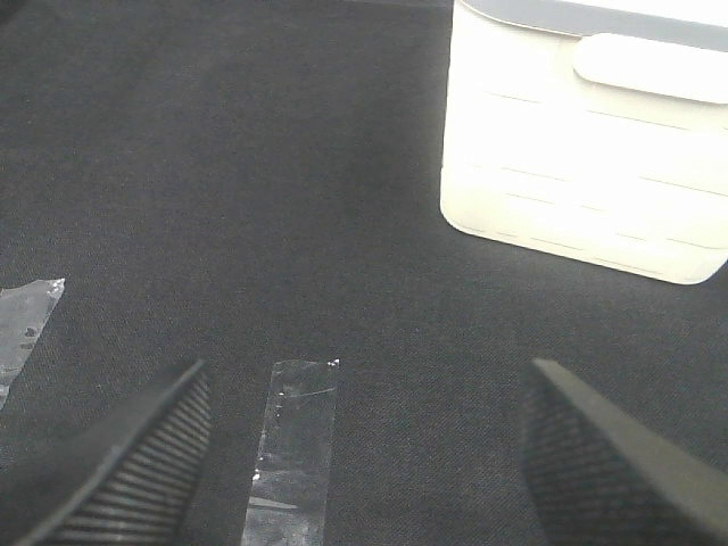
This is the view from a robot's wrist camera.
(1) Give the depth of point (693,383) relative to the camera. No need to be exact.
Solution: 0.38 metres.
(2) Work out which of the woven black mat at pixel (229,172) and point (464,408) is closer to the camera.
Solution: Point (464,408).
(3) Can you tell me which is farther away, point (529,152) or point (626,69)?
Solution: Point (529,152).
(4) Which would the camera see as farther away: point (47,240) or point (371,439)?
Solution: Point (47,240).
(5) Estimate how far from the lens point (609,331) is. No need to be exact.
Solution: 0.40 metres.
